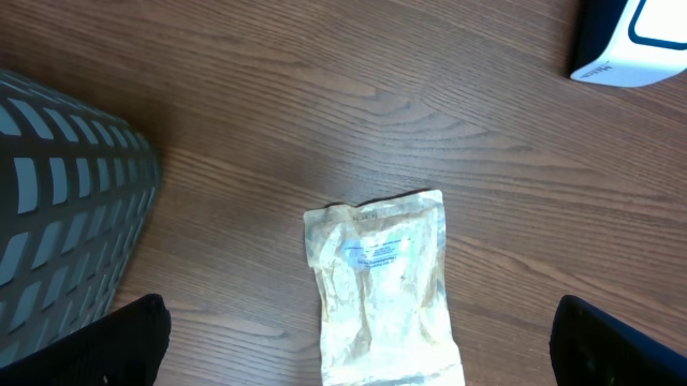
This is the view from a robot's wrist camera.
1. What's the depth of pixel (200, 42) in this frame? Reply in plain English.
Close to 13.6 inches.
2. I'd like the distance from the camera to pixel (37, 238). Reply in plain English.
It's roughly 6.4 inches from the lens.
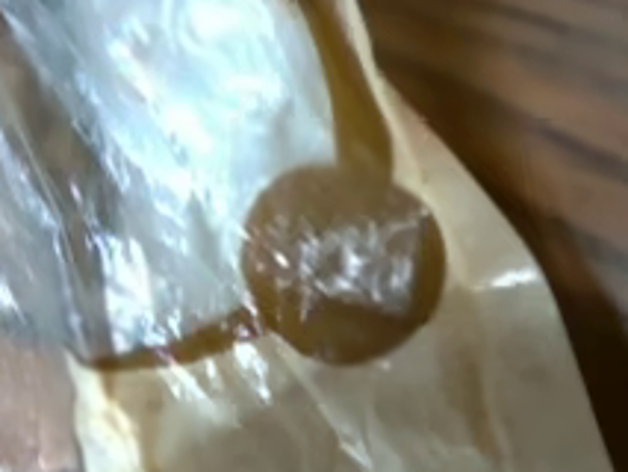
3. What's the depth of pixel (193, 4) in this frame? Reply in plain English.
Close to 4.3 inches.
4. I'd like the distance from the camera to pixel (322, 234). Reply in plain English.
It's roughly 4.3 inches from the lens.
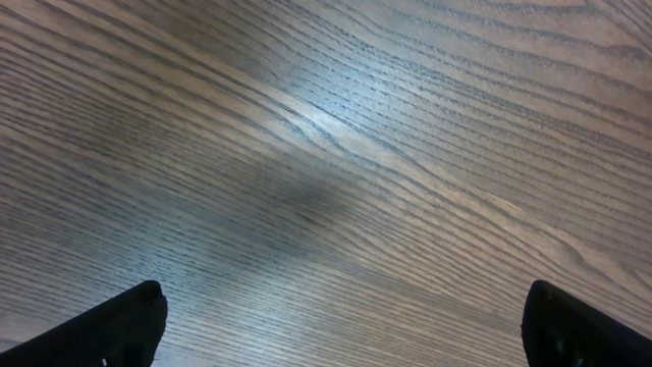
5. What's the depth of pixel (142, 97) in this frame? Reply in plain English.
Close to 6.1 inches.
6. I'd like the distance from the camera to pixel (615, 270). Reply in plain English.
It's roughly 9.6 inches from the lens.
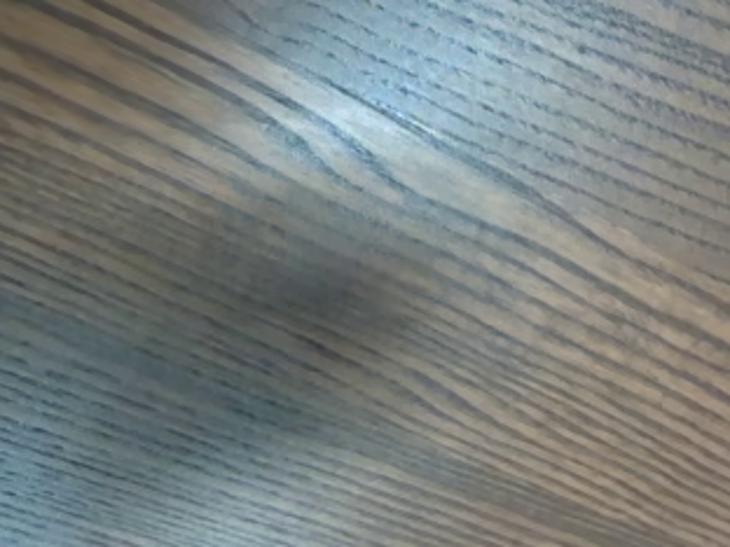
7. What's the depth of pixel (122, 157) in this frame? Reply in plain English.
Close to 6.5 inches.
8. I'd like the distance from the camera to pixel (665, 435). Reply in plain English.
It's roughly 8.4 inches from the lens.
